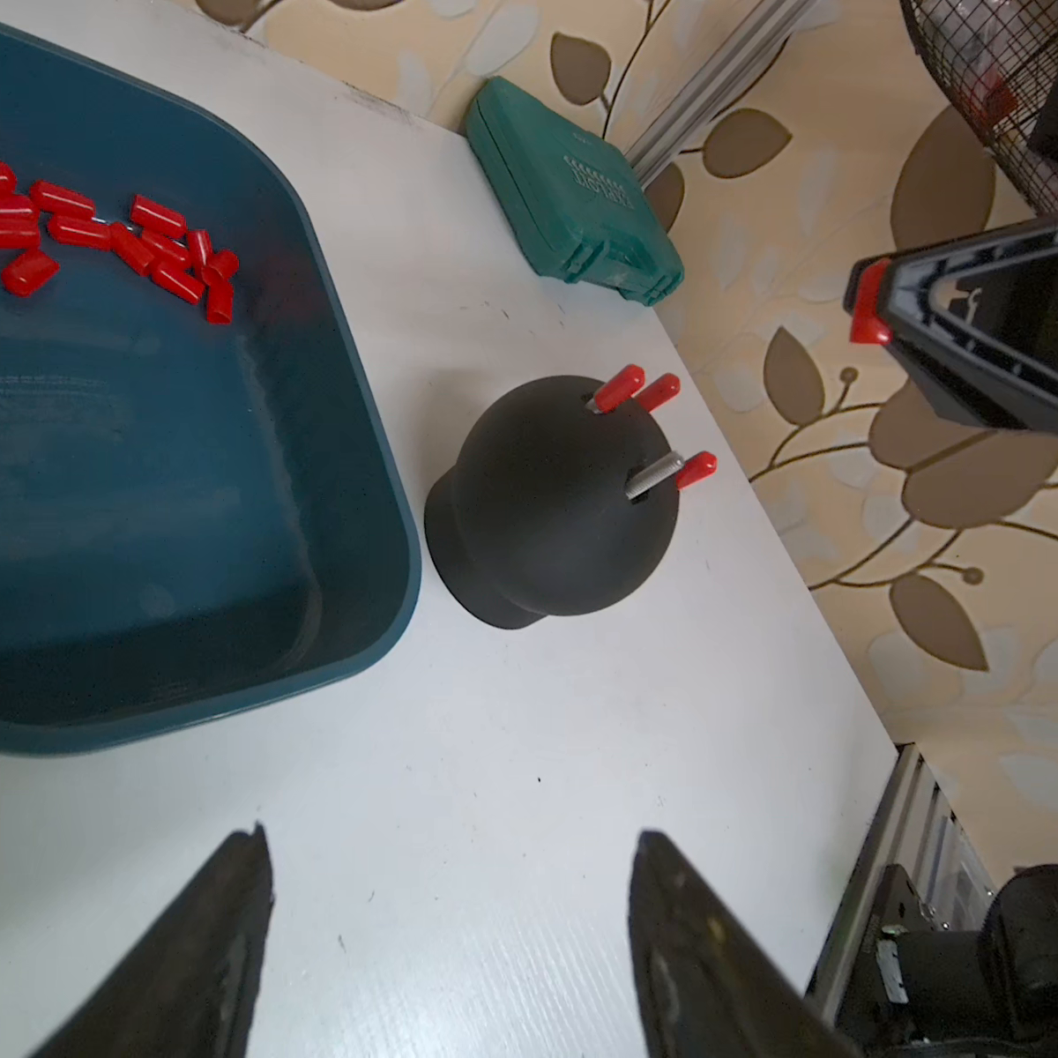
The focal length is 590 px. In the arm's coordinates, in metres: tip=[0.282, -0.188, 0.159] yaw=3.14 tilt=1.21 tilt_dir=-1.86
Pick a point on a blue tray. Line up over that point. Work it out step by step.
Blue tray: pixel (114, 534)
Spot straight below the gripper: (177, 932)
Gap right in the image ≈ -0.058 m
Gap up in the image ≈ 0.119 m
Image right, in the arm's axes = (cos(yaw), sin(yaw)) = (cos(3.14), sin(3.14)) = (-1.000, 0.002)
Image up, in the arm's axes = (-sin(yaw), cos(yaw)) = (-0.002, -1.000)
Move = gap right * image right + gap up * image up = -0.058 * (-1.000, 0.002) + 0.119 * (-0.002, -1.000) = (0.058, -0.119) m
New position = tip + move = (0.282, -0.188) + (0.058, -0.119) = (0.340, -0.307) m
Distance to move = sqrt(0.058^2 + (-0.119)^2) = 0.132 m
Lined up before moving (within 0.02 m)? 0.132 >= 0.02, so no
